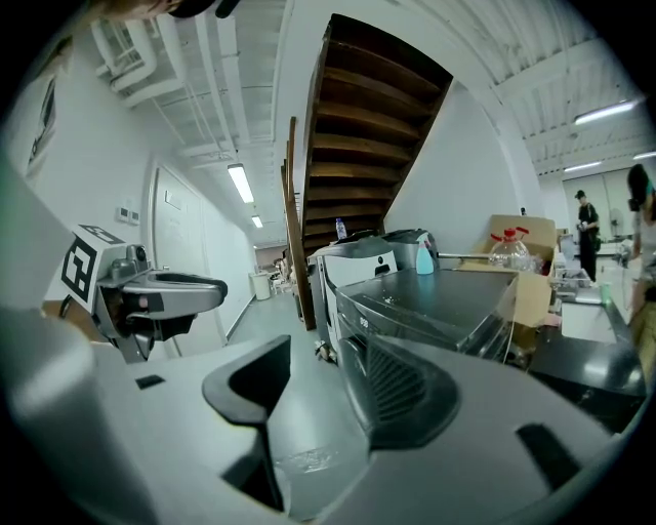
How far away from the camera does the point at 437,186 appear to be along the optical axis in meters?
1.35

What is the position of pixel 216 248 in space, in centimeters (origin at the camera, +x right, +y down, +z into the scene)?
(-179.5, -16.5, 219.9)

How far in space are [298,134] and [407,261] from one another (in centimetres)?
166.0

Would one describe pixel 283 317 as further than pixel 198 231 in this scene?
Yes

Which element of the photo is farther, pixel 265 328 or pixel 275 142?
pixel 265 328

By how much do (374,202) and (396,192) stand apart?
0.33 metres

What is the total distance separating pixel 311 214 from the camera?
1.83m

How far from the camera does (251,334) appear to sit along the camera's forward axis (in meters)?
2.07

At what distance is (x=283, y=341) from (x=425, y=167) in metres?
2.01

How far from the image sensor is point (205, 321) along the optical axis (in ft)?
4.82

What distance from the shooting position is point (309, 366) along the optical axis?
1.29m

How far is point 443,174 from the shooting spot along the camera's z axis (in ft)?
4.10

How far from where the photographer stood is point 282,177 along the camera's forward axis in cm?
191.1

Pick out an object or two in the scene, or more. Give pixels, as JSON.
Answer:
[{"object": "wooden staircase", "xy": [359, 112]}]

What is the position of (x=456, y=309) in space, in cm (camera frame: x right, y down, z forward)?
(30.8, 12.0, 29.7)

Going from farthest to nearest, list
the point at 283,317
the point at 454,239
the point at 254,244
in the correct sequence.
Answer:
the point at 254,244 → the point at 283,317 → the point at 454,239

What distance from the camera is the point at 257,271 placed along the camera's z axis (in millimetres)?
4420

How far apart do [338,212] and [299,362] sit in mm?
1781
